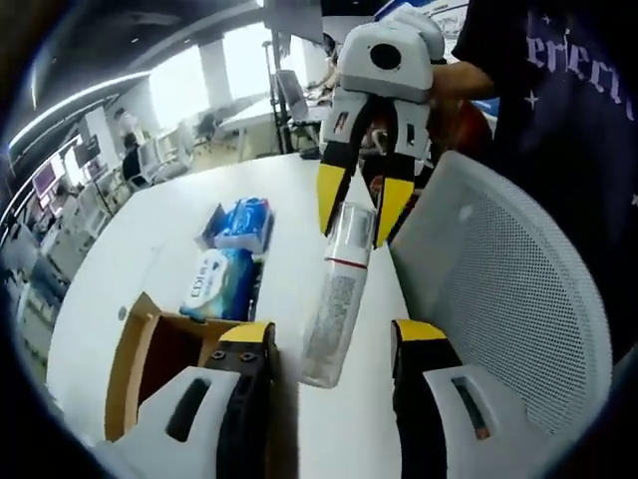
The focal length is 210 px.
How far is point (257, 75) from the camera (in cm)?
355.7
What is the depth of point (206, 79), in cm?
335.1
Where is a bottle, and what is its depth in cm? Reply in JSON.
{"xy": [329, 331], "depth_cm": 10.9}
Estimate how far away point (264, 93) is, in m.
3.784
